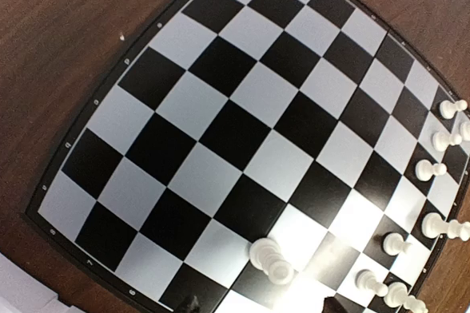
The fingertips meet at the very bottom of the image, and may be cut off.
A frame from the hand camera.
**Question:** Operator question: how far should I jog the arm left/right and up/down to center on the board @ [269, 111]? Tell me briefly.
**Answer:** Move the gripper 0.2 in right and 2.1 in up.

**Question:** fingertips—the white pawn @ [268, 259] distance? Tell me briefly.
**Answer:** Around 1.5 in to the white pawn @ [268, 259].

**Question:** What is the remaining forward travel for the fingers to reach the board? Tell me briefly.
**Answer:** About 3.8 in along the axis.

